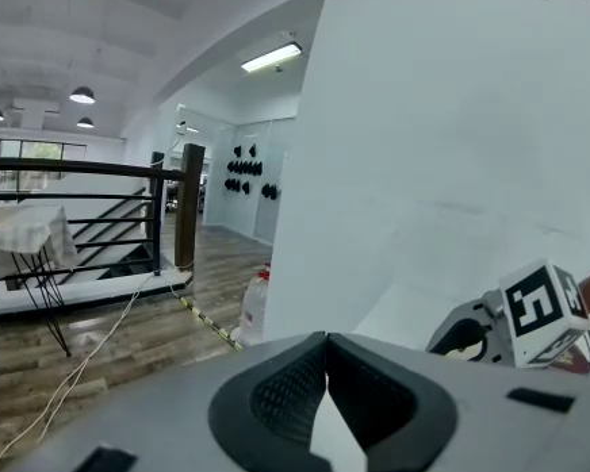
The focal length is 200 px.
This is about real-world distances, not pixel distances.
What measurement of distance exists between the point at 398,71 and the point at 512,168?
52.2cm

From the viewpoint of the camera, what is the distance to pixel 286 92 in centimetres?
341.4

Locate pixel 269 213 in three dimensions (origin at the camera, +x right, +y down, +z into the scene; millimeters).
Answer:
(-479, -435, 3881)

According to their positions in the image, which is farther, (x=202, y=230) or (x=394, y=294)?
(x=202, y=230)

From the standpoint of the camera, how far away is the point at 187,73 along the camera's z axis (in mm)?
1891

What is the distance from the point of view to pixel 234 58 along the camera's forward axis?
301.4 cm

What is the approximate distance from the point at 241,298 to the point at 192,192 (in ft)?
3.506

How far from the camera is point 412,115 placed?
0.556 m

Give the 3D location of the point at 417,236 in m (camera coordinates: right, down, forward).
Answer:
(0.391, 0.001, 0.582)

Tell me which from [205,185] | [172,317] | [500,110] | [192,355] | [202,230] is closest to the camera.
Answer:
[500,110]

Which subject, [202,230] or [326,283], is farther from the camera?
[202,230]

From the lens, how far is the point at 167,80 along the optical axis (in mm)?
2146

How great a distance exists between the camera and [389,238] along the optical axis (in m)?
0.641

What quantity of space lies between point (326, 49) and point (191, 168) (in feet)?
4.744

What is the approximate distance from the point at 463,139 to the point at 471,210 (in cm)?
22.5

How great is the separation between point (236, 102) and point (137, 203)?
3.104 meters

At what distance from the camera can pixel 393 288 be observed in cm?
57.7

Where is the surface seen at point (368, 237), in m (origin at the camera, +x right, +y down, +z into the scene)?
(0.258, 0.005, 0.686)

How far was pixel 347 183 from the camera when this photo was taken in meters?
0.725

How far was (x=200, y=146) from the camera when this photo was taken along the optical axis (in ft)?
5.581

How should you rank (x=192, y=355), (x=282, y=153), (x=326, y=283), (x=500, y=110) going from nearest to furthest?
(x=500, y=110) < (x=326, y=283) < (x=192, y=355) < (x=282, y=153)

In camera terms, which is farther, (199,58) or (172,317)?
(199,58)

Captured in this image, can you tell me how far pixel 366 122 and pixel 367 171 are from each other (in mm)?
189
